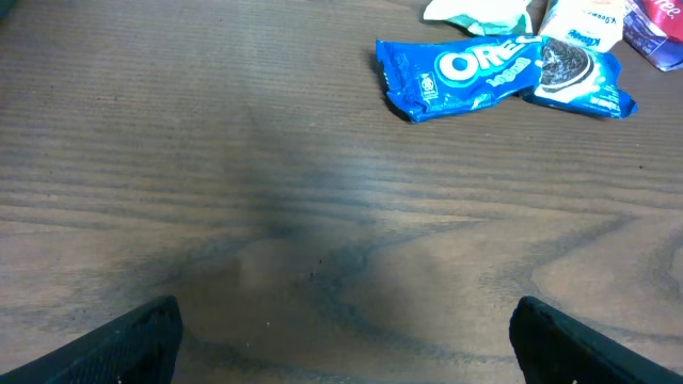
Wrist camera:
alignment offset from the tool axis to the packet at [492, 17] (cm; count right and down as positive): [+11, -8]
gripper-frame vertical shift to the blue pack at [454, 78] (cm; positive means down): -4
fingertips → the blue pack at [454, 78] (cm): 18
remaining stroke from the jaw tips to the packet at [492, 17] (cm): 21
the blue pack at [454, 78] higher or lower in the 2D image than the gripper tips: higher
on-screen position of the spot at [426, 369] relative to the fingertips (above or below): below
